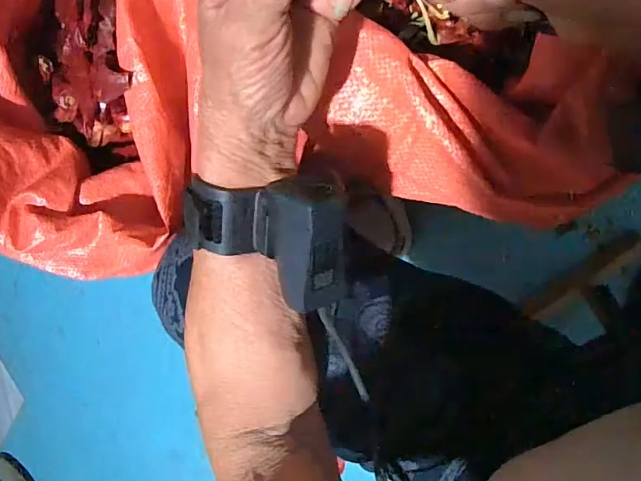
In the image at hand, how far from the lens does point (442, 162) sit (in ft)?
0.893

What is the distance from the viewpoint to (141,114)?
355 millimetres

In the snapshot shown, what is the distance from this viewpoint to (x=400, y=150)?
29.1 centimetres

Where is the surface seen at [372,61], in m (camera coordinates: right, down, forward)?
(0.027, -0.101, 0.277)

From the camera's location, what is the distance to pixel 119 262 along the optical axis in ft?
1.248

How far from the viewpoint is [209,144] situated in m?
0.233

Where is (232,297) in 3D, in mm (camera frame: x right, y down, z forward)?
(-48, 30, 269)

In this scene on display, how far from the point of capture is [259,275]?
0.885 feet

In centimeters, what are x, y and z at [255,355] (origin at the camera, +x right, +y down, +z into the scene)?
(-3.8, 6.3, 27.8)

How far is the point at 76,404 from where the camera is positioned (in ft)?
1.386

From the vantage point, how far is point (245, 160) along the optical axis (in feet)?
0.776

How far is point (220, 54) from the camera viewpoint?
199 mm
